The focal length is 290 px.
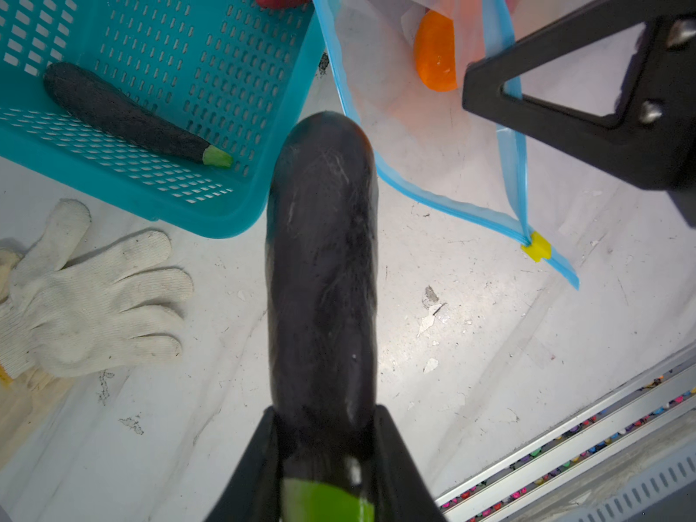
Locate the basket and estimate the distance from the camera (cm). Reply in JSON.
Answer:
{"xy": [189, 212], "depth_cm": 18.5}

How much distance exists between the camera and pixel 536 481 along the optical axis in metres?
0.341

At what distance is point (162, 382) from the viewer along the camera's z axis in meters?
0.297

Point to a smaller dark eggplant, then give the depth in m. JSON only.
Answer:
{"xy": [125, 117], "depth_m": 0.238}

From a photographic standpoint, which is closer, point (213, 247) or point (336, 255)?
point (336, 255)

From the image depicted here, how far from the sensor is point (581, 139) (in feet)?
0.392

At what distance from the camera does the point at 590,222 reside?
31.4 cm

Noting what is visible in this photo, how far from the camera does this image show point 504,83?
126mm

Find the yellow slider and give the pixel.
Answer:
(536,246)

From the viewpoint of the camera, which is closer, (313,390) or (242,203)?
(313,390)

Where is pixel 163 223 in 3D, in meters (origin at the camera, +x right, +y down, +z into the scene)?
(-0.186, -0.035, 0.281)

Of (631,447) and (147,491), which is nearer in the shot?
(147,491)

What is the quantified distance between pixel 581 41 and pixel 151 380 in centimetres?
39.3

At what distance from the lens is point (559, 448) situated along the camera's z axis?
13.37 inches

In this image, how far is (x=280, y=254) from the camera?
0.283 feet

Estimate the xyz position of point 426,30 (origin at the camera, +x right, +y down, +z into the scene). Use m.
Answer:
(0.059, -0.164, 0.226)

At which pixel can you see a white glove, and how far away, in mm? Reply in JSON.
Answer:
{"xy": [89, 307], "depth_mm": 273}

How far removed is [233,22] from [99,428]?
0.410 meters

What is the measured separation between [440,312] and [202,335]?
24.7cm

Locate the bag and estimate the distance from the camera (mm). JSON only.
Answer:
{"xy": [415, 135], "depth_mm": 292}

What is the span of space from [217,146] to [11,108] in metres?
0.151

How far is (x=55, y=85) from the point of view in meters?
0.229
